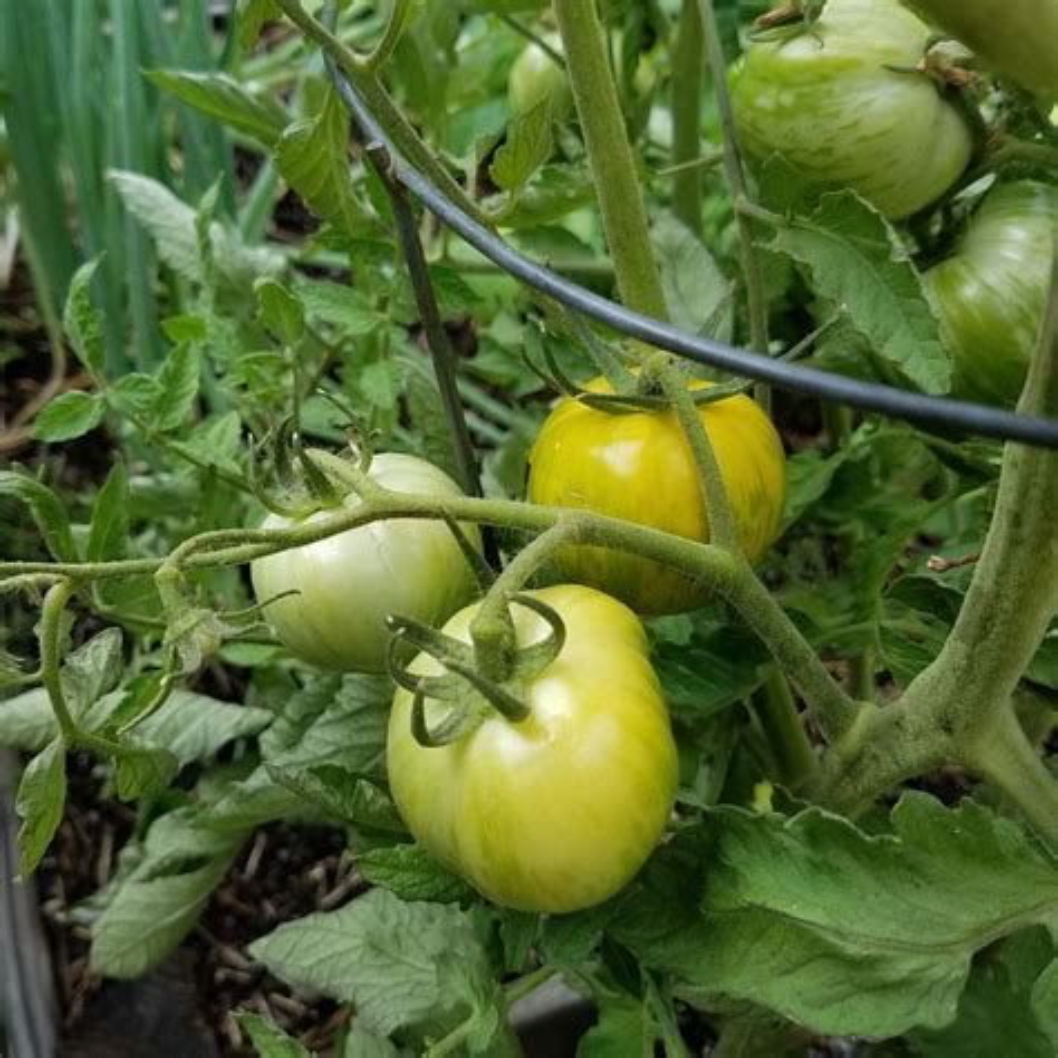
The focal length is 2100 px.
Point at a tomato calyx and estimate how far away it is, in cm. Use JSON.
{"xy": [467, 675], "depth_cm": 42.1}
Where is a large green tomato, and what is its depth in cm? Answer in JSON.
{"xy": [547, 766], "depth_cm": 43.4}
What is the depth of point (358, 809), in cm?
51.4
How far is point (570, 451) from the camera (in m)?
0.509
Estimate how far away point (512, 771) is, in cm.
43.4
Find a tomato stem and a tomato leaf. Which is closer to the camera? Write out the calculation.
Tomato stem: at (701, 456), depth: about 48.4 cm
Tomato leaf: at (389, 963), depth: about 60.9 cm
Compare the depths: 48.4 < 60.9
Closer to the camera: tomato stem
